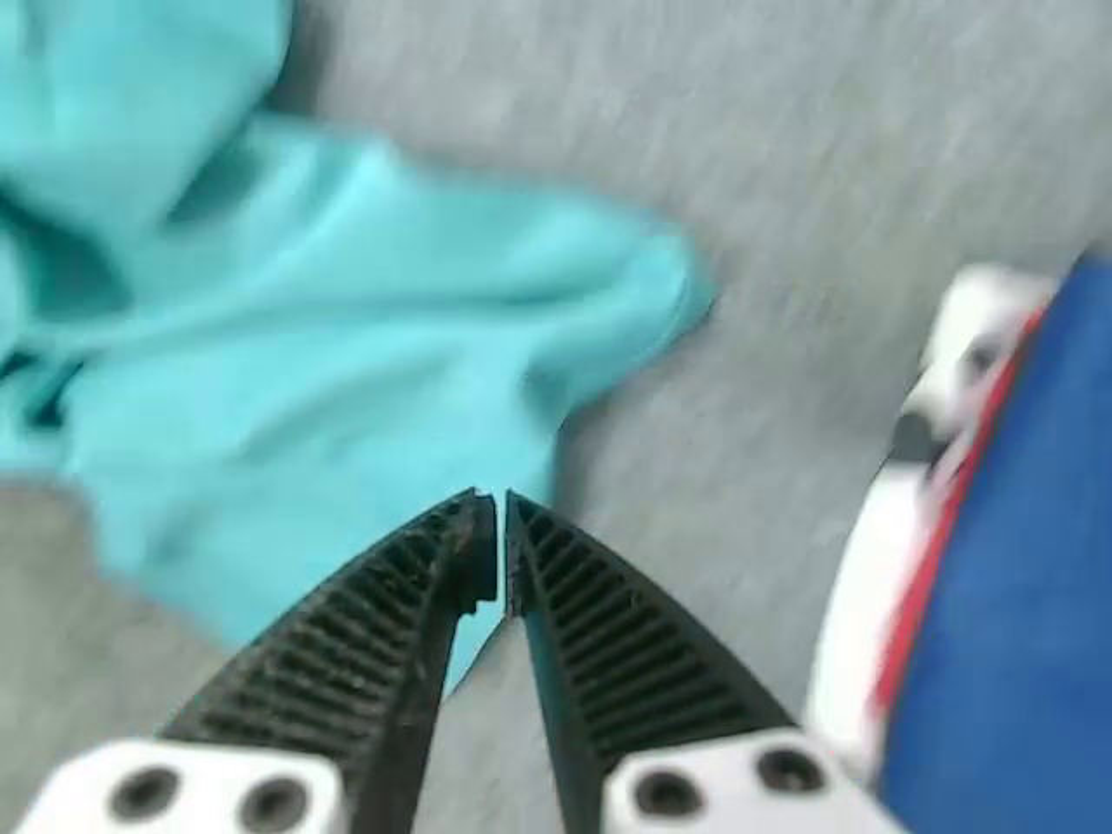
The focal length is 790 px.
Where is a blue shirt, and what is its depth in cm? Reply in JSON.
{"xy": [1025, 575], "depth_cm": 16.8}
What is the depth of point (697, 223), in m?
0.221
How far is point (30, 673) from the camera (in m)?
0.247
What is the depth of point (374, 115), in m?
0.219
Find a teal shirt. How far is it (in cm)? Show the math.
Pixel: (350, 332)
Endpoints: (111, 569), (364, 138)
Size in pixels = sqrt((364 - 111)^2 + (569 - 138)^2) = 500 px
Real size ≈ 14.7 cm
Depth = focal length * real size / size in pixels = 790 * 14.7 / 500 = 23.2 cm
